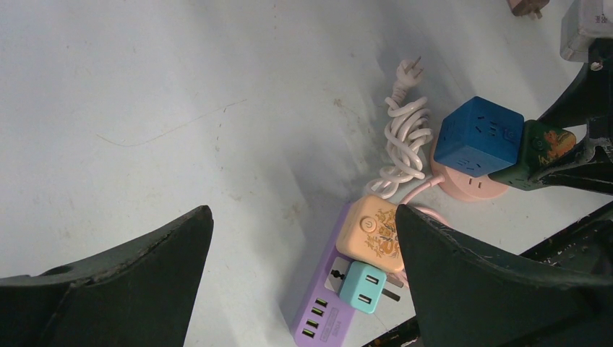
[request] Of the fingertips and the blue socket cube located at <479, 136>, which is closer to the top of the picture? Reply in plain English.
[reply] The blue socket cube located at <479, 136> is nearer the top of the picture than the fingertips.
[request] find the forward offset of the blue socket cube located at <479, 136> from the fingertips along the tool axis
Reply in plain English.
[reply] 14.0 cm along the approach axis.
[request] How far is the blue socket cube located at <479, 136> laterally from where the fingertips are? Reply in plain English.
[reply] I'd say 17.1 cm right.
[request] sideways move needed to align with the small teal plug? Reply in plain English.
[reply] Approximately 5.3 cm right.
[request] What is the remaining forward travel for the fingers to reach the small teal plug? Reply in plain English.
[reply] 2.3 cm in the pointing direction.
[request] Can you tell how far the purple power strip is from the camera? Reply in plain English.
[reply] That's 30.7 cm.
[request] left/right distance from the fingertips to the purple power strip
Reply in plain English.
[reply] Something like 1.4 cm right.
